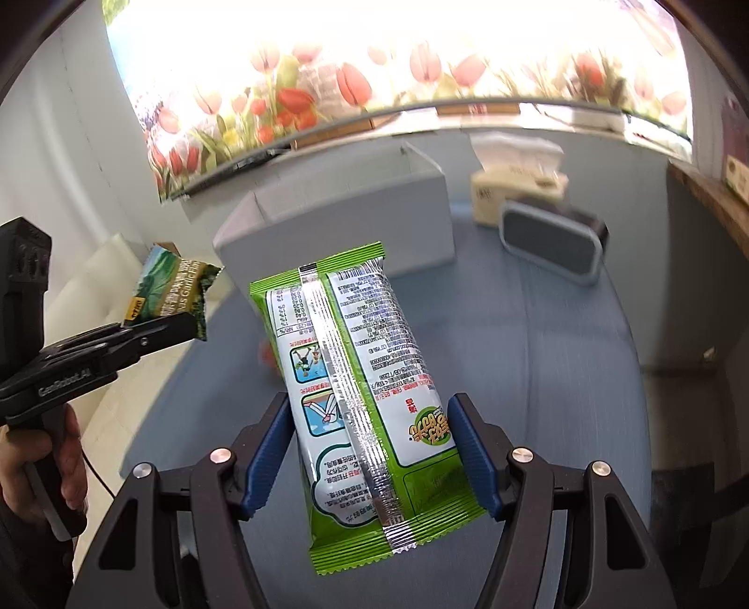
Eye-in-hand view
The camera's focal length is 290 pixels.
Comparing the larger light green packet with the dark speaker, the nearer to the camera is the larger light green packet.
From the image, the width of the larger light green packet is estimated at 0.06 metres.
